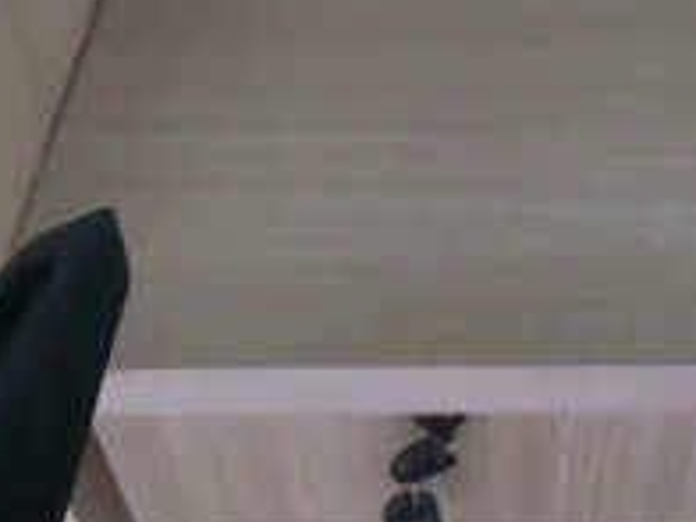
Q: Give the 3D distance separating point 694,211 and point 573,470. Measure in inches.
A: About 4.9in.
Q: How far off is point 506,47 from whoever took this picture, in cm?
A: About 55.7cm.
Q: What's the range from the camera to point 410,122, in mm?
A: About 527mm.
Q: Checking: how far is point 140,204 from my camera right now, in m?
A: About 0.505m.
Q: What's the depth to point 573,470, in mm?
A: About 502mm.
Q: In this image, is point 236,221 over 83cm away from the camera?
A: No.
